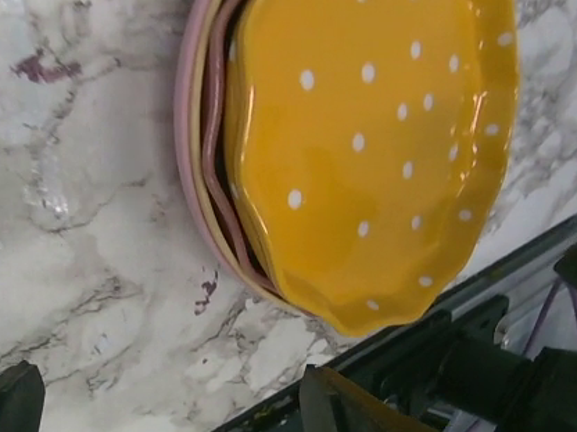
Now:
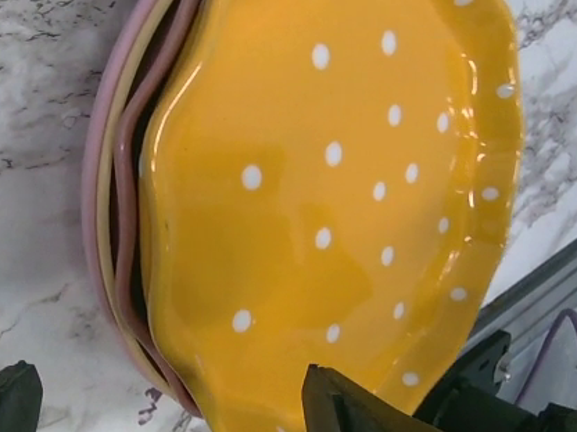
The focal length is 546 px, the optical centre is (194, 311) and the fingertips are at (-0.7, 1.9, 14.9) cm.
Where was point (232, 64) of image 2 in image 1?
out of view
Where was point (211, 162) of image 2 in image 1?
[278, 62]
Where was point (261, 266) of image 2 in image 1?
[311, 156]
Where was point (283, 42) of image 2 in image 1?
out of view
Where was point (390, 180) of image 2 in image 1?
[411, 104]
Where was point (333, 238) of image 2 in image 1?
[366, 144]
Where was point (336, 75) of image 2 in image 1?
[372, 8]
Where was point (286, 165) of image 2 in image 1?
[332, 76]
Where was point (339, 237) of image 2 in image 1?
[370, 144]
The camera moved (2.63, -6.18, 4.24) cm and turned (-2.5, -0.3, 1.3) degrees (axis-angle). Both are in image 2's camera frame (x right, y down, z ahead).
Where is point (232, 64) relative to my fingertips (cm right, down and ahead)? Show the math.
In image 1: out of view, so can't triangulate
Depth ≈ 15.4 cm
Right of the camera = (x − centre x) × depth / focal length = (232 − 194) × 15.4 / 546 = 1.1 cm
Down from the camera = (y − centre y) × depth / focal length = (64 − 311) × 15.4 / 546 = -7.0 cm
Offset = (right, down, depth) − fingertips = (1.1, -7.0, 15.4) − (-0.7, 1.9, 14.9) = (1.8, -8.9, 0.5) cm
Would the fingertips close on that exact spot? no
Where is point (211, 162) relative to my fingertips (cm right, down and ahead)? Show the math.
In image 1: (278, 62)
Lens distortion: small
Corrected for the turn = (278, 62) rotated by (2.5, 0.3, -1.3) degrees = (277, 30)
Parallax in y = 30 − 162 = -132 px
Pixels from centre = 30 − 311 = -281 px
Depth = (focal length × move down − pixels from centre × move ahead) / parallax = (546 × (-6.18) − (-281) × 4.24) / (-132) = (-3374.28 − (-1191.44)) / (-132) = -2182.84 / (-132) = 16.5 cm
Right of the camera = (x − centre x) × depth / focal length = (211 − 194) × 16.5 / 546 = 0.5 cm
Down from the camera = (y − centre y) × depth / focal length = (162 − 311) × 16.5 / 546 = -4.5 cm
Offset = (right, down, depth) − fingertips = (0.5, -4.5, 16.5) − (-0.7, 1.9, 14.9) = (1.2, -6.4, 1.6) cm
Would the fingertips close on that exact spot? no
